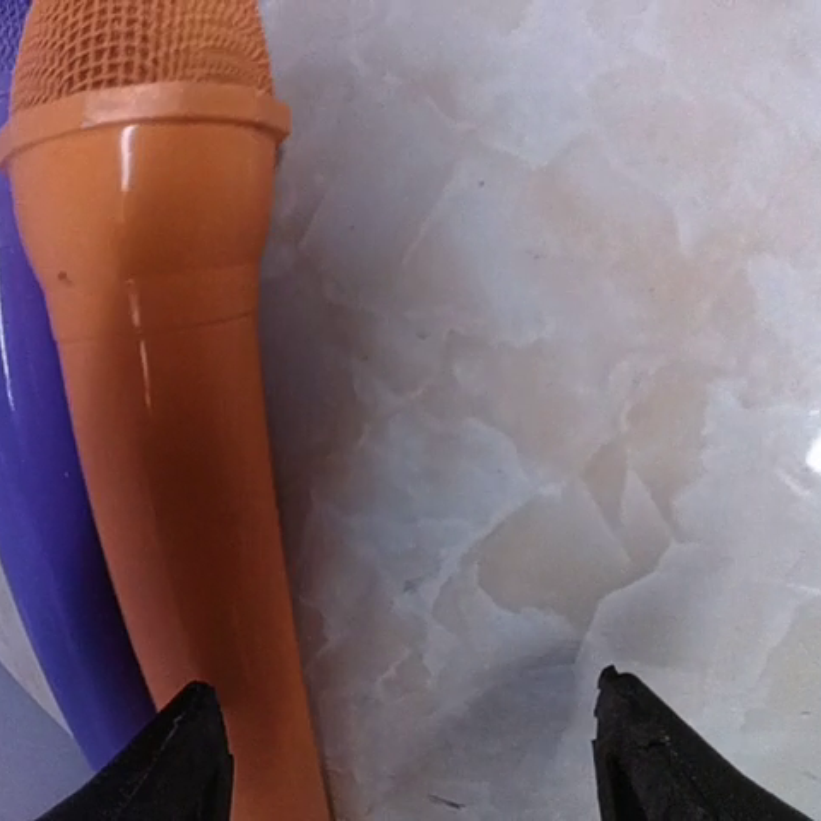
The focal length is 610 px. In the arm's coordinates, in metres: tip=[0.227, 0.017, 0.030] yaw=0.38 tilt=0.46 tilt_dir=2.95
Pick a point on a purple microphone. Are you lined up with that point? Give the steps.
Purple microphone: pixel (4, 366)
Where the gripper would land: (455, 640)
Error right in the picture ≈ -0.079 m
Error up in the picture ≈ 0.059 m
Picture right, in the arm's axes = (cos(yaw), sin(yaw)) = (cos(0.38), sin(0.38)) = (0.929, 0.371)
Picture up, in the arm's axes = (-sin(yaw), cos(yaw)) = (-0.371, 0.929)
Move = error right * picture right + error up * picture up = -0.079 * (0.929, 0.371) + 0.059 * (-0.371, 0.929) = (-0.095, 0.026) m
New position = tip + move = (0.227, 0.017) + (-0.095, 0.026) = (0.132, 0.043) m
Distance to move = sqrt((-0.095)^2 + 0.026^2) = 0.098 m
Lined up (within 0.02 m)? 0.098 >= 0.02, so no
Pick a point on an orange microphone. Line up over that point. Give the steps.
Orange microphone: pixel (146, 129)
Where the gripper would land: (455, 640)
Error right in the picture ≈ -0.027 m
Error up in the picture ≈ 0.092 m
Picture right, in the arm's axes = (cos(yaw), sin(yaw)) = (cos(0.38), sin(0.38)) = (0.929, 0.371)
Picture up, in the arm's axes = (-sin(yaw), cos(yaw)) = (-0.371, 0.929)
Move = error right * picture right + error up * picture up = -0.027 * (0.929, 0.371) + 0.092 * (-0.371, 0.929) = (-0.059, 0.075) m
New position = tip + move = (0.227, 0.017) + (-0.059, 0.075) = (0.168, 0.092) m
Distance to move = sqrt((-0.059)^2 + 0.075^2) = 0.095 m
Already lined up (within 0.02 m)? 0.095 >= 0.02, so no
